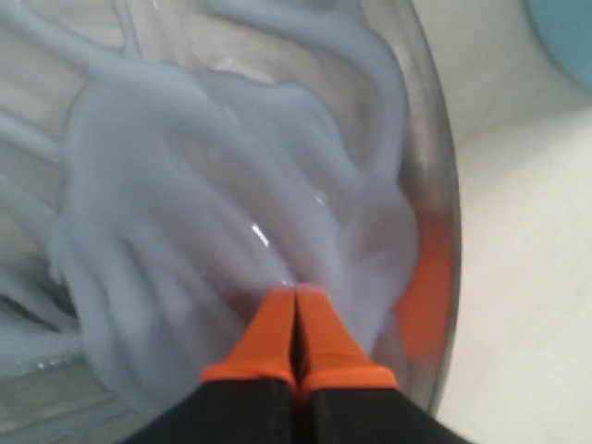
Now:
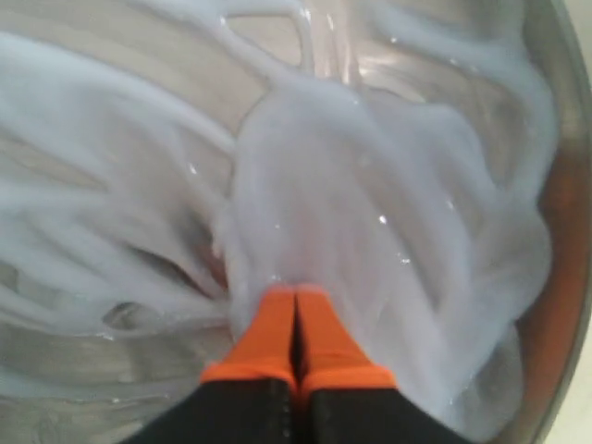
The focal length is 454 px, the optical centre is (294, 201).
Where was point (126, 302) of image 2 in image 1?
out of view
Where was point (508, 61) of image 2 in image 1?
[350, 33]
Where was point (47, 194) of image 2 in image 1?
out of view
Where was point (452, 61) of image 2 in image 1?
[294, 35]
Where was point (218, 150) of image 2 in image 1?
[36, 156]
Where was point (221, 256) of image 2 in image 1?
[62, 281]
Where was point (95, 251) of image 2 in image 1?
out of view
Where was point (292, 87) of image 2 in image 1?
[118, 75]
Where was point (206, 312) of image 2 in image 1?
[53, 344]
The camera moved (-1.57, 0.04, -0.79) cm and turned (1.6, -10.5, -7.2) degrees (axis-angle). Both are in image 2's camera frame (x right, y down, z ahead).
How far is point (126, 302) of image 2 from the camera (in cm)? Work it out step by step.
Match in image 1: out of view, so can't triangulate
Depth ≈ 11.7 cm
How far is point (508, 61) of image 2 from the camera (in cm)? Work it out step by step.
Match in image 1: (350, 33)
Lens distortion: small
Without the rotation = (350, 33) rotated by (-1.6, 10.5, 7.2) degrees = (457, 54)
Parallax in x = 457 - 508 = -51 px
Pixels from centre = 457 - 294 = 163 px
Depth = (focal length × move right - pixels from centre × move ahead) / parallax = (454 × (-1.57) - 163 × (-0.79)) / (-51) = (-712.78 - (-128.77)) / (-51) = -584.01 / (-51) = 11.5 cm
